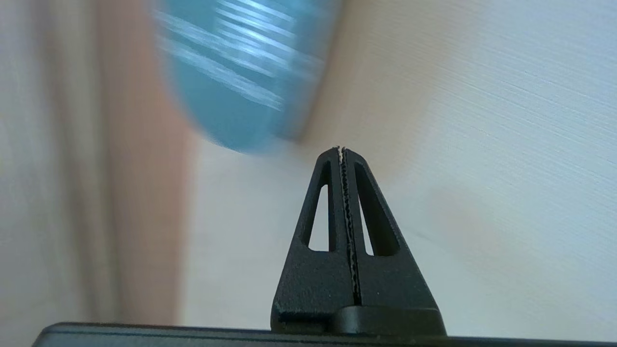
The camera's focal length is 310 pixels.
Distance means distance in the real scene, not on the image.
| the spot at (83, 163) to the spot at (556, 31) straight line | 24.8 in |
| camera range to the spot at (556, 31) | 3.8 in |
| true distance the spot at (506, 174) to the spot at (322, 129) | 3.3 in |
